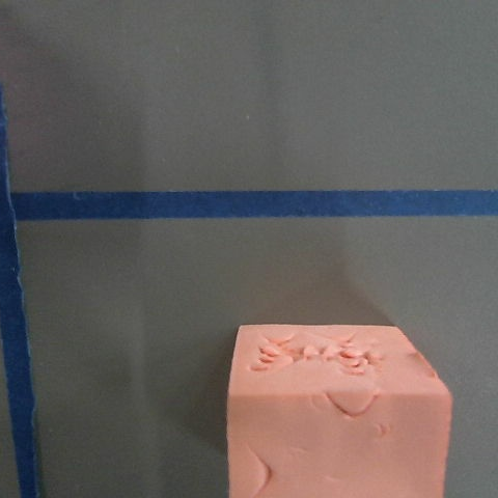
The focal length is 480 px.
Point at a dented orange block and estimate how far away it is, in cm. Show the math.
Position in the image: (339, 410)
Edge pixels: (227, 411), (450, 411)
Size in the image = 450 − 227 = 223 px
True size ≈ 6.0 cm
Depth = focal length × true size ÷ size in the image = 480 × 6.0 ÷ 223 = 12.9 cm
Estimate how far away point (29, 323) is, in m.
0.17
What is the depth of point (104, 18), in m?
0.16
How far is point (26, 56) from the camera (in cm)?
15.9
